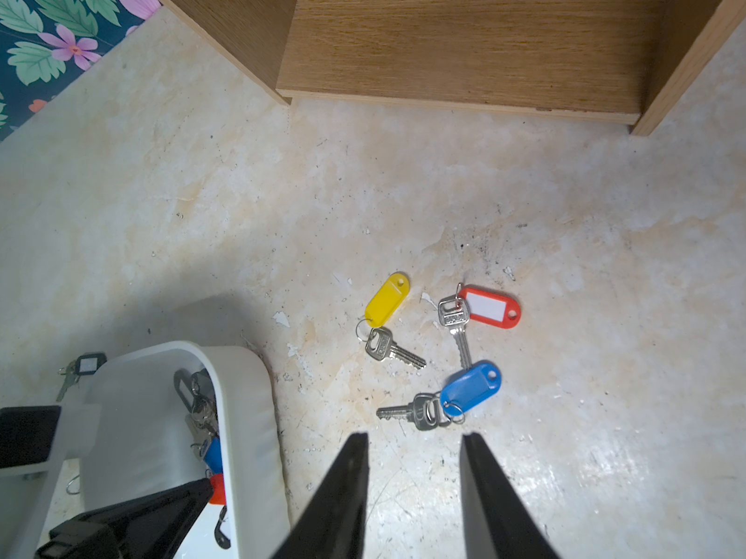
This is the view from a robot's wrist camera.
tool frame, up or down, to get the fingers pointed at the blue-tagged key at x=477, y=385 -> It's down in the gripper's frame.
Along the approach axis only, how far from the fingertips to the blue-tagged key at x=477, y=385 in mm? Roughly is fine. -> About 110 millimetres along the axis.
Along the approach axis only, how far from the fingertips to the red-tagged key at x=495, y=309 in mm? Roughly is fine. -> About 136 millimetres along the axis.
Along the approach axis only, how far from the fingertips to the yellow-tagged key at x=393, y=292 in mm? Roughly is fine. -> About 163 millimetres along the axis.
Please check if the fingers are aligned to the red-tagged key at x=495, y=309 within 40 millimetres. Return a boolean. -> False
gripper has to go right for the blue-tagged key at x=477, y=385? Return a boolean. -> True
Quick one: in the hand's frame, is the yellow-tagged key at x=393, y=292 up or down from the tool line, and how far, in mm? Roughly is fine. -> It's 40 millimetres down in the gripper's frame.
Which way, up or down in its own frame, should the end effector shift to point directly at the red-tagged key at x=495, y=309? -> It's down in the gripper's frame.
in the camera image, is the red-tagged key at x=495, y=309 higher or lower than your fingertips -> In the camera image, the red-tagged key at x=495, y=309 appears higher than the fingertips.
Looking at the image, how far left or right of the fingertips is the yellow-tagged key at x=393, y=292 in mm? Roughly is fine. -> 8 millimetres to the left or so.
